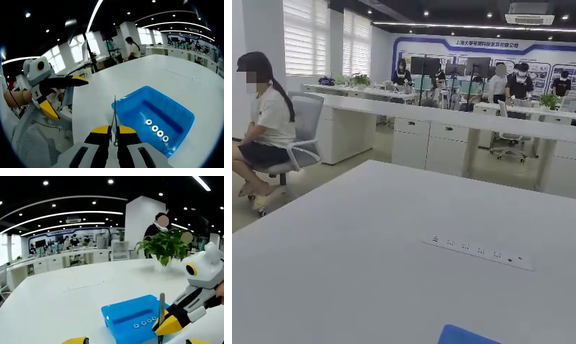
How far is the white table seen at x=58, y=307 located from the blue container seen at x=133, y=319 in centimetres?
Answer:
28.9
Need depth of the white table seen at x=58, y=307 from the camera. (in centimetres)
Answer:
37.3
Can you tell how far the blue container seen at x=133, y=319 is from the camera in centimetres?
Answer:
27.8
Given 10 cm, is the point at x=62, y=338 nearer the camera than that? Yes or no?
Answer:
no
